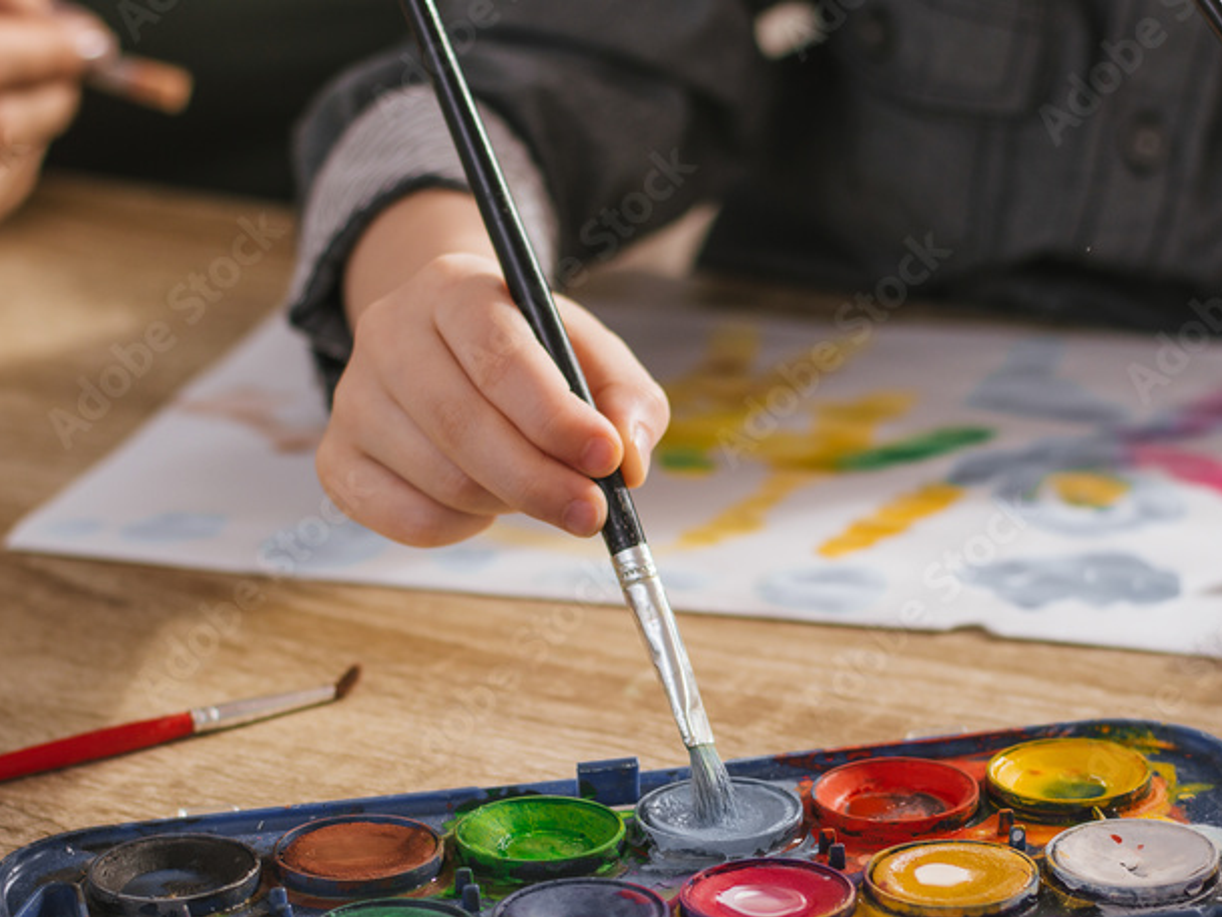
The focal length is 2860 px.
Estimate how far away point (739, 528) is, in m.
0.67
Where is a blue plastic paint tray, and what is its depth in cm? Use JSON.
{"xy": [623, 889], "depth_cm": 51.2}
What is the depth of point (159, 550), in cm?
66.7
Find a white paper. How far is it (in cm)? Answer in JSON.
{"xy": [823, 482], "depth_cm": 69.9}
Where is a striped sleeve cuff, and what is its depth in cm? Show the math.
Pixel: (378, 183)
Opposite edges: (289, 312), (498, 119)
Span in the image = √((498 − 289)² + (312 − 119)²) = 284 px
Actual span ≈ 7.1 cm
Depth = focal length × actual span ÷ span in the image = 2860 × 7.1 ÷ 284 = 71.5 cm
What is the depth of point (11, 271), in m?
0.85
